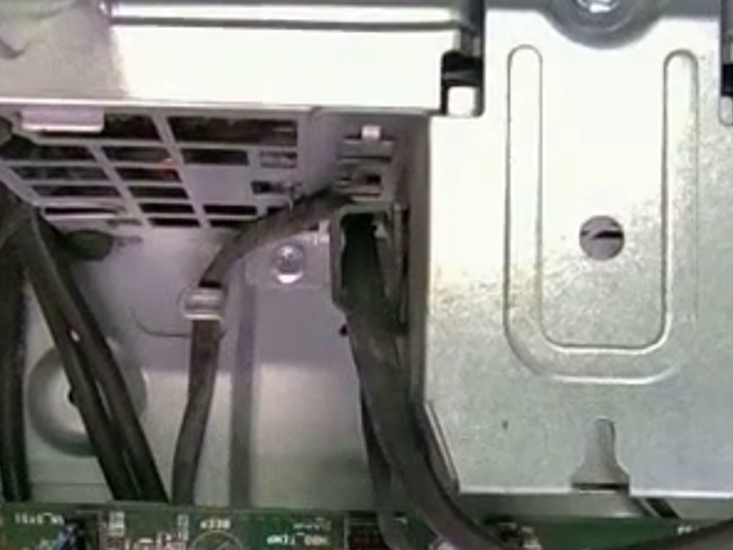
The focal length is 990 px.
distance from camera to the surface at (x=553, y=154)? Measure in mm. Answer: 142 mm
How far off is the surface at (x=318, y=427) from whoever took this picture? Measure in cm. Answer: 22.8 cm
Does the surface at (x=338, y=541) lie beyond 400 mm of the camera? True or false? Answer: False
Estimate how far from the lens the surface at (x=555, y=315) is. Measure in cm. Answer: 13.8 cm
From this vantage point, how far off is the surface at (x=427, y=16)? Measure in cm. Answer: 14.4 cm
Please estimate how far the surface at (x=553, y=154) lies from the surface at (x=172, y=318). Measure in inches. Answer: 4.7 in
